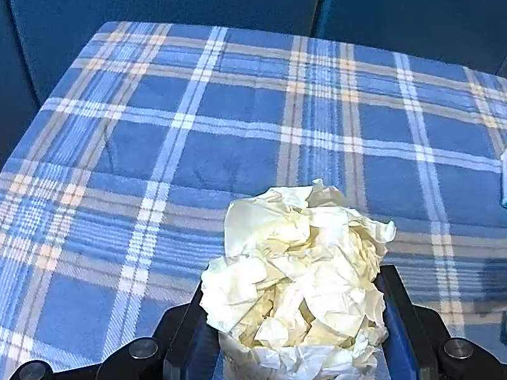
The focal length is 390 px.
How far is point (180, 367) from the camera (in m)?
0.072
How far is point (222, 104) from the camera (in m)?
0.238
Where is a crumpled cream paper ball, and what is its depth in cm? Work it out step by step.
Position in the image: (302, 246)
Opposite edges: (201, 282), (383, 299)
Size in pixels = √((383 − 201)² + (299 − 282)²) = 183 px
Real size ≈ 4.8 cm
Distance from the camera = focal length × real size / size in pixels = 390 × 4.8 / 183 = 10.2 cm
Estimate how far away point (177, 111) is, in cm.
22.9
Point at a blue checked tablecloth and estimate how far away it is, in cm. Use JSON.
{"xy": [251, 120], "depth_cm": 23.3}
